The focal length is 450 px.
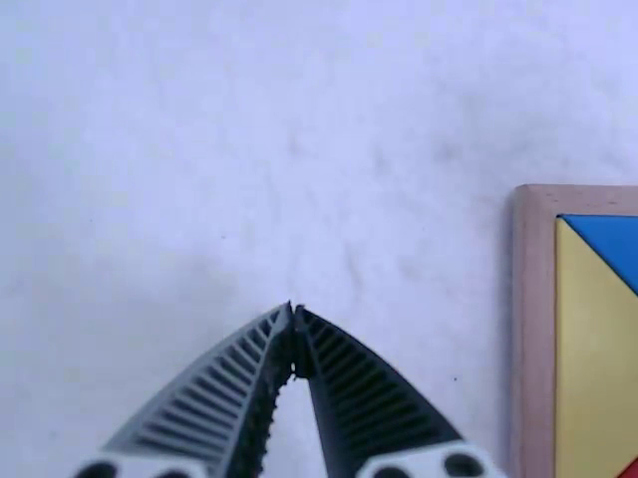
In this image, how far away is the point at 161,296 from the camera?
148 millimetres

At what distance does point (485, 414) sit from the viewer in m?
0.143

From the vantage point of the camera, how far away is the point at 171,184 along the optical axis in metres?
0.150

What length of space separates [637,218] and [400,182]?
7.3 cm

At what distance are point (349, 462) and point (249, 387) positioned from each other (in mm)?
26

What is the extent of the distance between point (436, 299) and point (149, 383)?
0.097 meters

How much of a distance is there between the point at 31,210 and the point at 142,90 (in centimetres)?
5.5

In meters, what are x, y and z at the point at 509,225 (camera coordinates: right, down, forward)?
(0.062, -0.005, 0.147)

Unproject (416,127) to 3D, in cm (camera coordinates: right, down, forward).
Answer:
(3.2, -3.8, 15.0)

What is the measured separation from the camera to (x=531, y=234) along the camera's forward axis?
0.142m

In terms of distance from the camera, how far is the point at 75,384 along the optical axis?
0.147 metres

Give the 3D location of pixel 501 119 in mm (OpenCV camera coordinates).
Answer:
(60, -40, 149)

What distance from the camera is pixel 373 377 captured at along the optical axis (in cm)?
9.6

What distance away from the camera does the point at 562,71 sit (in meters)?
0.150

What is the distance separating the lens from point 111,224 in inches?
5.89

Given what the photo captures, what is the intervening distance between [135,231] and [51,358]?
0.049 metres

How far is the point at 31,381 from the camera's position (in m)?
0.147

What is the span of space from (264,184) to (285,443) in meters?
0.084
